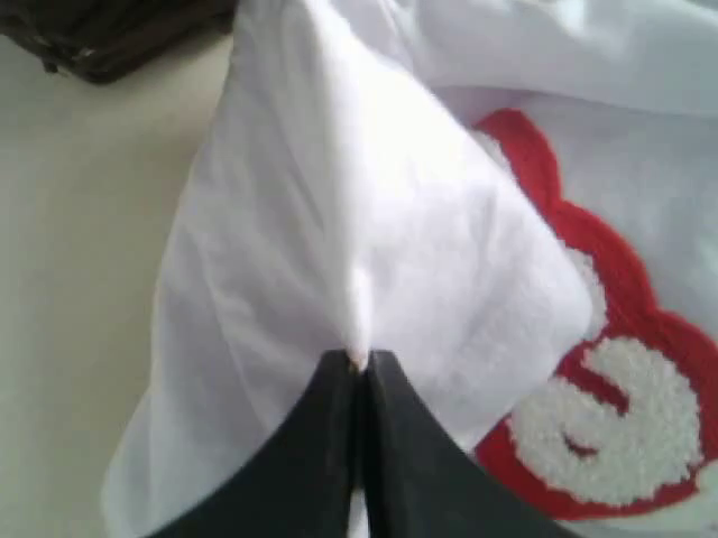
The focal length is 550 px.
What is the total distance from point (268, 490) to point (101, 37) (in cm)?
12.9

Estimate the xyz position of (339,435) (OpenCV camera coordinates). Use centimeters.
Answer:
(-0.3, 2.9, 8.3)

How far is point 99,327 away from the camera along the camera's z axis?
185 millimetres

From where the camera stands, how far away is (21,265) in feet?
0.60

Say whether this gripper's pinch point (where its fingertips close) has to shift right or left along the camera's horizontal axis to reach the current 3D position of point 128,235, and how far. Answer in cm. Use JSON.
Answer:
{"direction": "left", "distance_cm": 7.8}

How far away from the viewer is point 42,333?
0.603 feet

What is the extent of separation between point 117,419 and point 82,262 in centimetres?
5.2

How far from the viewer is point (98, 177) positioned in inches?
7.21

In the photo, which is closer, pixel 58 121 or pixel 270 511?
pixel 270 511

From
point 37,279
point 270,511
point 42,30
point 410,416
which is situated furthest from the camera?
point 37,279

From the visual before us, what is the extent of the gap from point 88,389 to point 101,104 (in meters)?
0.09

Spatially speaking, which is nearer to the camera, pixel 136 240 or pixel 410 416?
pixel 410 416

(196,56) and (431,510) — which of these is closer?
(431,510)

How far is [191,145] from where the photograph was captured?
0.607 ft

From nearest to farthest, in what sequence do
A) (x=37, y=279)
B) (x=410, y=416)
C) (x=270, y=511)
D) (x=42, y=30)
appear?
(x=270, y=511), (x=410, y=416), (x=42, y=30), (x=37, y=279)

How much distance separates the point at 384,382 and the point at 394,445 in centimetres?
1.9

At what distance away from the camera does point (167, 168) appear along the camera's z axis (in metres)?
0.18

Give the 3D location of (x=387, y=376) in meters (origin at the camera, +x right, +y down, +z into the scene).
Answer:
(0.006, 0.024, 0.101)

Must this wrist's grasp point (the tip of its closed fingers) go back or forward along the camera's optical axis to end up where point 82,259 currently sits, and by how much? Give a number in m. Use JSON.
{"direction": "forward", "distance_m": 0.064}

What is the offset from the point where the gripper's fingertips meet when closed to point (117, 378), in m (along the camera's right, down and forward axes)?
(-0.081, 0.012, 0.064)

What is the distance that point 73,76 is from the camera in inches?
7.14

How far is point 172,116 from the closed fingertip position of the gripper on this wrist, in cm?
11.7

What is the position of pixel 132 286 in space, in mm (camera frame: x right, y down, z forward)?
(-75, 14, 185)

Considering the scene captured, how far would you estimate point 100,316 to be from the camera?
18.5cm

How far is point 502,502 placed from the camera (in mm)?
66

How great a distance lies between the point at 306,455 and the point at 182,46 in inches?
5.95

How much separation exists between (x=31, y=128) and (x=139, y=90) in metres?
0.04
